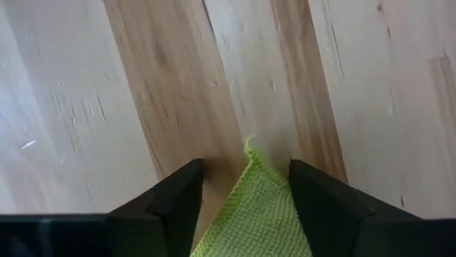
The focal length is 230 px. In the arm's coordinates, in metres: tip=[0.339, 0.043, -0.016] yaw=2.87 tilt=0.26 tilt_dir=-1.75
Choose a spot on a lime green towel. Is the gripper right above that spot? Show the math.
Lime green towel: at (255, 229)
Spot straight below the gripper: (250, 170)
Gap right in the picture: about 0.002 m
Gap up in the picture: about -0.029 m
Picture right, in the arm's axes = (cos(yaw), sin(yaw)) = (cos(2.87), sin(2.87)) = (-0.963, 0.268)
Picture up, in the arm's axes = (-sin(yaw), cos(yaw)) = (-0.268, -0.963)
Move = gap right * picture right + gap up * picture up = 0.002 * (-0.963, 0.268) + (-0.029) * (-0.268, -0.963) = (0.006, 0.028) m
Goal = tip + move = (0.339, 0.043) + (0.006, 0.028) = (0.345, 0.071) m
Distance to move = sqrt(0.006^2 + 0.028^2) = 0.029 m
Lined up (within 0.02 m)? 0.029 >= 0.02, so no
